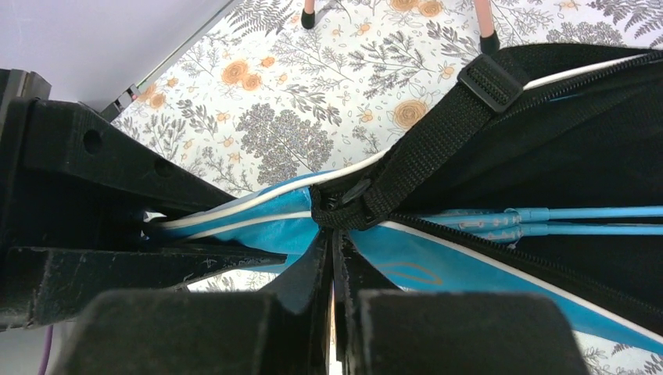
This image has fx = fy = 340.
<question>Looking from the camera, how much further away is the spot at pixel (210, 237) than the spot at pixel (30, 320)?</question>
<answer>~63 mm</answer>
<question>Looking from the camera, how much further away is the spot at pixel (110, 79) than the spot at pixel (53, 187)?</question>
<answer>~507 mm</answer>
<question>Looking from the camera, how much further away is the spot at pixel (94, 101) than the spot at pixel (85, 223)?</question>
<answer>~499 mm</answer>
